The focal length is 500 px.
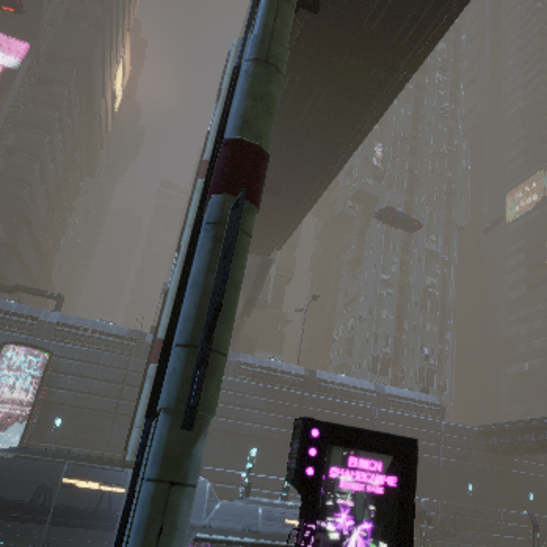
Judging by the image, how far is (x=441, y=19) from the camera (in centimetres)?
1686

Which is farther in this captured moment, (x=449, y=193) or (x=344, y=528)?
(x=449, y=193)

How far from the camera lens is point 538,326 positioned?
222ft

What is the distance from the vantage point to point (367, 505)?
8.18 m

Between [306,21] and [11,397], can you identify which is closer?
[306,21]

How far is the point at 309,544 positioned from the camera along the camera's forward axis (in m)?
7.62

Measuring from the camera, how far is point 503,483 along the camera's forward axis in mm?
38057

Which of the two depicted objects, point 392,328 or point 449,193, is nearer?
point 392,328

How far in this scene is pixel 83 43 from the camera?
57.9 meters

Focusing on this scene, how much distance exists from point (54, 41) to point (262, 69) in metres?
56.1

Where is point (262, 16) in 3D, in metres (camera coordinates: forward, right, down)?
(9.98, -0.13, -4.83)

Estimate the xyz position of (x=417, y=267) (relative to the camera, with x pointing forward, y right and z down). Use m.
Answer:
(61.51, 18.33, -0.65)

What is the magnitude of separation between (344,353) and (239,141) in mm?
55372

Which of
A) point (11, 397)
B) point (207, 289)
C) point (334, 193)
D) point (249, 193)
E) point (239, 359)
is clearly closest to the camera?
point (207, 289)

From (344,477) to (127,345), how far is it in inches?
1119

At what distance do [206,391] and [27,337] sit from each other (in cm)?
2916

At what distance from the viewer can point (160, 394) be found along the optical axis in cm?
768

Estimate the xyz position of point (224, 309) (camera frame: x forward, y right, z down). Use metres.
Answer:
(7.56, -0.68, 0.56)

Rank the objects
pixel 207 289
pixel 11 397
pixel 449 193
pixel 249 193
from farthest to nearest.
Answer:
1. pixel 449 193
2. pixel 11 397
3. pixel 249 193
4. pixel 207 289

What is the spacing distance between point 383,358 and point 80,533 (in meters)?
35.0

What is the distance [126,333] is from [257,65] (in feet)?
92.7

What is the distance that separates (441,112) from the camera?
70680mm

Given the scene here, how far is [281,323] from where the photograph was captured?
60330 mm
